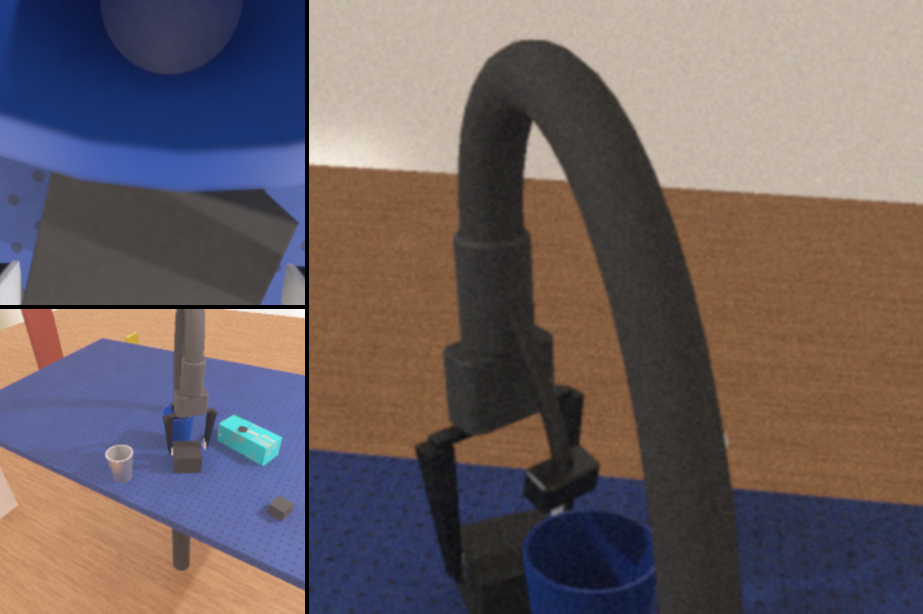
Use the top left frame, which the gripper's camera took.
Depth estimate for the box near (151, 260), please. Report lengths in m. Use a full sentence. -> The box near (151, 260) has a depth from the camera of 0.084 meters.
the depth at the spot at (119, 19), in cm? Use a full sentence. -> Relative to the camera, the spot at (119, 19) sits at a depth of 11.7 centimeters.
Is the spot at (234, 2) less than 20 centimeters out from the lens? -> yes
